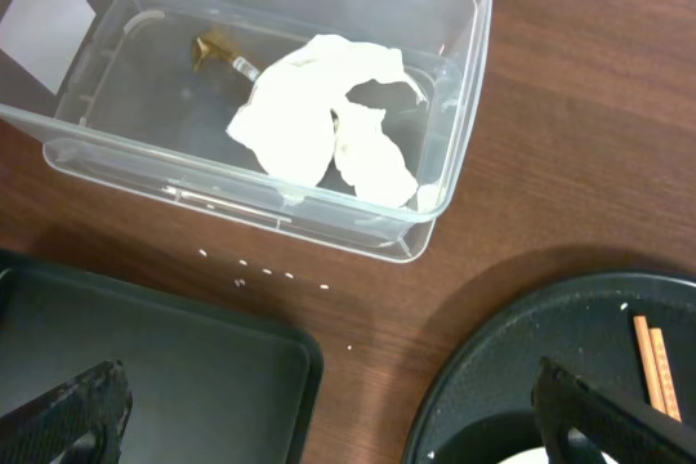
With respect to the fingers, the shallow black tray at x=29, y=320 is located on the left.
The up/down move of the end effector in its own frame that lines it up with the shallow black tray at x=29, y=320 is 126 millimeters down.
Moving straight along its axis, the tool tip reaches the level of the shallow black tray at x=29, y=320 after 182 millimeters.
